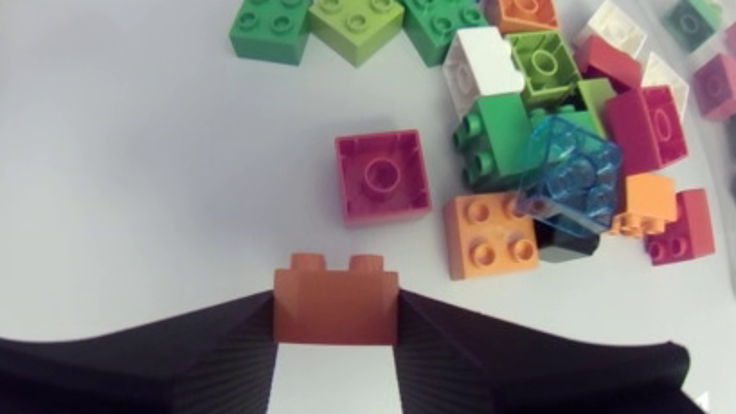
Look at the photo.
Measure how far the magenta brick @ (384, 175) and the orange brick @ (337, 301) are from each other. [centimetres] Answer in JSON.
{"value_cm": 7.0}
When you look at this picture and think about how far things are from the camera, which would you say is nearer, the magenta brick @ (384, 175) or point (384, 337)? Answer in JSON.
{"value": "point (384, 337)"}
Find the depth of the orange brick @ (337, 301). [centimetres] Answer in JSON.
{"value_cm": 9.6}
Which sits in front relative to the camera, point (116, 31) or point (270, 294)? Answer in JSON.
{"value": "point (270, 294)"}
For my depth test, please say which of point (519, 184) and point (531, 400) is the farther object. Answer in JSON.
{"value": "point (519, 184)"}
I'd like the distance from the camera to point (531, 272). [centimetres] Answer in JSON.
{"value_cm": 16.6}
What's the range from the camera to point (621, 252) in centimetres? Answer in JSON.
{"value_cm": 17.0}
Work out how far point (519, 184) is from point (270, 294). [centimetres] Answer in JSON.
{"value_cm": 10.4}
